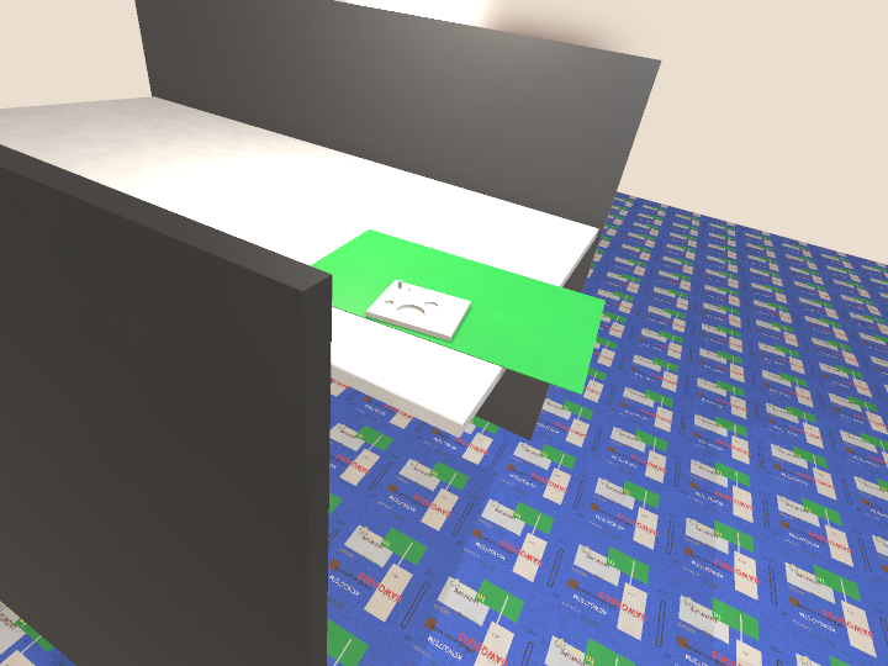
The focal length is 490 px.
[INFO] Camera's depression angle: 34°
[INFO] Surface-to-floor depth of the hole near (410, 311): 0.3 inches
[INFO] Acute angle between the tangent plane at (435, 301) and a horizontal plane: 5°
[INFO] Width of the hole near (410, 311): 2.0 inches
